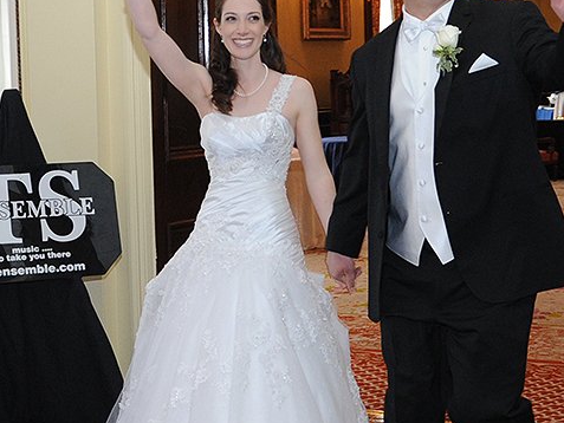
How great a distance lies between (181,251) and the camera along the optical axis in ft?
11.9

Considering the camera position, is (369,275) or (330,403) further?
(330,403)

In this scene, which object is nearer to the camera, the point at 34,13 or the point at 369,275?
the point at 369,275

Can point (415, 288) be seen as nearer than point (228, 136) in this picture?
Yes

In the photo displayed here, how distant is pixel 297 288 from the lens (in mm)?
3431

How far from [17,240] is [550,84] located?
214 centimetres

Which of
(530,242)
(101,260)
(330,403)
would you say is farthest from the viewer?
(101,260)

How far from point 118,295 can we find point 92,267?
515 mm

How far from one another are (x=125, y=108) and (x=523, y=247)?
216 cm

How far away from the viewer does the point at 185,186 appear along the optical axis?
15.4 feet

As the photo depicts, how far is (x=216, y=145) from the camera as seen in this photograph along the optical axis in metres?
3.54

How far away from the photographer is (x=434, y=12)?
291 centimetres

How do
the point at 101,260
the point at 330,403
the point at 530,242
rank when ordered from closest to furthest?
the point at 530,242 → the point at 330,403 → the point at 101,260

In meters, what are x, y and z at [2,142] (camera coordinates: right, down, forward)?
(-0.98, -0.25, 4.22)

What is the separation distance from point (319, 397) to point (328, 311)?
0.28 metres

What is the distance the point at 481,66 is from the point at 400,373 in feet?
2.61

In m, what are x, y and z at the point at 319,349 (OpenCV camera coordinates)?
(0.11, 0.40, 3.42)

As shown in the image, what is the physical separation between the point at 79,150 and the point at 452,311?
2.23m

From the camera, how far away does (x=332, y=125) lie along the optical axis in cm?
1200

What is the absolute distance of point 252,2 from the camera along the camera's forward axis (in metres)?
3.48

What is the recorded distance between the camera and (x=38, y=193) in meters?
4.19

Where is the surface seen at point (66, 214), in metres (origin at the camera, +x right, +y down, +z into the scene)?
(-0.75, 0.01, 4.20)

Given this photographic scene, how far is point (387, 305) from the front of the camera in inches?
116
